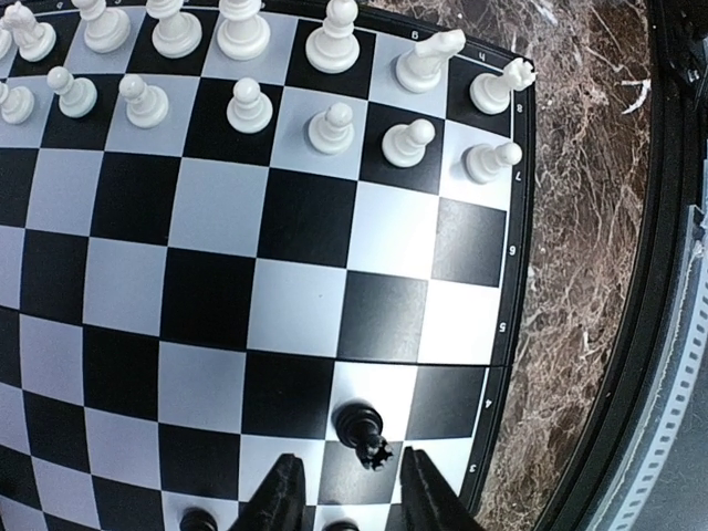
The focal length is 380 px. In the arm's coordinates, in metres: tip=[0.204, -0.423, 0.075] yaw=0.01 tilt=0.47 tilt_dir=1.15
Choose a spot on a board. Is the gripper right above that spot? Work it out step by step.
Board: at (212, 284)
Going straight down, the gripper lands at: (330, 415)
Error right in the image ≈ -0.040 m
Error up in the image ≈ 0.048 m
Image right, in the arm's axes = (cos(yaw), sin(yaw)) = (cos(0.01), sin(0.01)) = (1.000, 0.010)
Image up, in the arm's axes = (-sin(yaw), cos(yaw)) = (-0.010, 1.000)
Move = error right × image right + error up × image up = -0.040 × (1.000, 0.010) + 0.048 × (-0.010, 1.000) = (-0.040, 0.048) m
Goal = tip + move = (0.204, -0.423) + (-0.040, 0.048) = (0.164, -0.375) m
Distance to move = √((-0.040)² + 0.048²) = 0.062 m
Lined up (within 0.02 m)? 0.062 ≥ 0.02, so no
